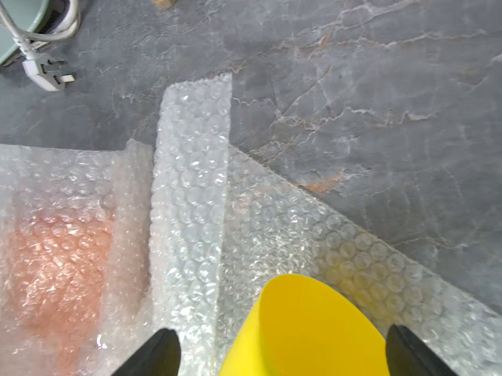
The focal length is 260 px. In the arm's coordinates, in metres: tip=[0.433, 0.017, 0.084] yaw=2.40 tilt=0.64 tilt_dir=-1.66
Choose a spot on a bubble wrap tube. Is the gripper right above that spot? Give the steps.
Bubble wrap tube: at (71, 198)
Going straight down, the gripper lands at: (333, 283)
Offset right in the image ≈ -0.183 m
Offset up in the image ≈ 0.049 m
Image right, in the arm's axes = (cos(yaw), sin(yaw)) = (cos(2.40), sin(2.40)) = (-0.737, 0.675)
Image up, in the arm's axes = (-sin(yaw), cos(yaw)) = (-0.675, -0.737)
Move = offset right × image right + offset up × image up = -0.183 × (-0.737, 0.675) + 0.049 × (-0.675, -0.737) = (0.102, -0.160) m
Target = tip + move = (0.433, 0.017) + (0.102, -0.160) = (0.535, -0.143) m
Length of the move = √(0.102² + (-0.160)²) = 0.190 m
Lined up (within 0.02 m)? 0.190 ≥ 0.02, so no
